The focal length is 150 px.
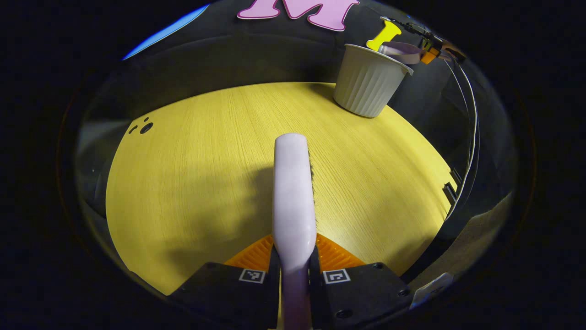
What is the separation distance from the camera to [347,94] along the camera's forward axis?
0.36m

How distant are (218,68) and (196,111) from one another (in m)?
0.15

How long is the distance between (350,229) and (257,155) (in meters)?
0.20

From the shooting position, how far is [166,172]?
0.19 meters

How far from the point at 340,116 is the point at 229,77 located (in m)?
0.35

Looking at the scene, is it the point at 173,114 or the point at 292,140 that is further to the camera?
the point at 173,114

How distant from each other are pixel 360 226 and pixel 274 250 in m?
0.15

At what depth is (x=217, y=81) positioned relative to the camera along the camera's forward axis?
0.32 meters

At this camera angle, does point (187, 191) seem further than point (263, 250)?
Yes

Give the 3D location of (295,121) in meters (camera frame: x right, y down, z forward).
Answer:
(0.007, -0.121, 0.314)

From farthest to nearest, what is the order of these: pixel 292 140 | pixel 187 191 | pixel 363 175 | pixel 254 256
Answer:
1. pixel 363 175
2. pixel 187 191
3. pixel 292 140
4. pixel 254 256

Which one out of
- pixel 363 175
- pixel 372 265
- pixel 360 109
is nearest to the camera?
pixel 372 265

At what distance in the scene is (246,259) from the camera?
89mm

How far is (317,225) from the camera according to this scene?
18.7cm

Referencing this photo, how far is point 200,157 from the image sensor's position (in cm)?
21.7

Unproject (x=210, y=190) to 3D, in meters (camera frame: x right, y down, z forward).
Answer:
(-0.120, 0.037, 0.189)

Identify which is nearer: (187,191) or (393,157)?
(187,191)

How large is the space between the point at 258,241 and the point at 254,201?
0.08 m

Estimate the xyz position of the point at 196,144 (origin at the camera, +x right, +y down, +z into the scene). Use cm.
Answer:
(-18.2, -5.2, 23.2)

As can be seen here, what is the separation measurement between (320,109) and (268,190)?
290 mm

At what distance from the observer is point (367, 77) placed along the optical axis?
0.28 meters

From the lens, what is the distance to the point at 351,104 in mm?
372

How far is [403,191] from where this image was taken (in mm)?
248
